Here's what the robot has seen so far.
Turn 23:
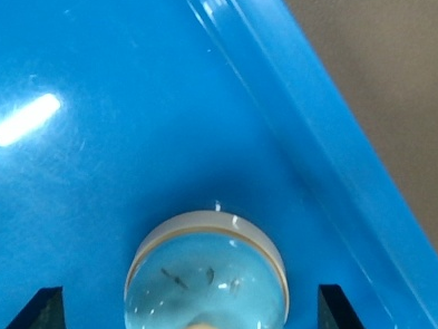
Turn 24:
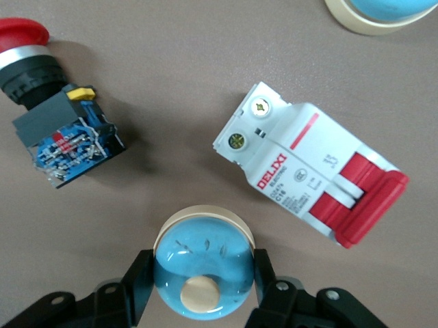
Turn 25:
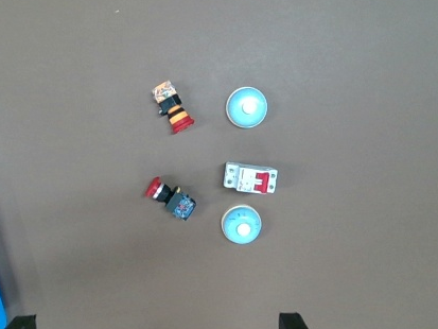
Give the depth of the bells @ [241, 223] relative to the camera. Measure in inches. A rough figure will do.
25 inches
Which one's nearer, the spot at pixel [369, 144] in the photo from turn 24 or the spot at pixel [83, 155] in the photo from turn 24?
the spot at pixel [83, 155] in the photo from turn 24
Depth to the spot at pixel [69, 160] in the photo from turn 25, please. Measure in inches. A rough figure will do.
26 inches
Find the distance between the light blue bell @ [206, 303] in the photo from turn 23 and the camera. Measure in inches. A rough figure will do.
6 inches
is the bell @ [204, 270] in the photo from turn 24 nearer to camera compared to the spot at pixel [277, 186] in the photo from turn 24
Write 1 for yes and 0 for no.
0
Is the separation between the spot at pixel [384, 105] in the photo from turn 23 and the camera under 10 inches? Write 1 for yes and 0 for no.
1
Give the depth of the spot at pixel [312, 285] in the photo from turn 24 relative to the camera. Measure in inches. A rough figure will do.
7 inches
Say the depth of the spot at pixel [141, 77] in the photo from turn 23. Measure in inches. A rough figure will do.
6 inches
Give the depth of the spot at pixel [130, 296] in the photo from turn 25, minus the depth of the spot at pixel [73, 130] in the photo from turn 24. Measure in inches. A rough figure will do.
22 inches
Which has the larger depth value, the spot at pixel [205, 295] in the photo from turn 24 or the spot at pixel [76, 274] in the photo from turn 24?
the spot at pixel [76, 274] in the photo from turn 24
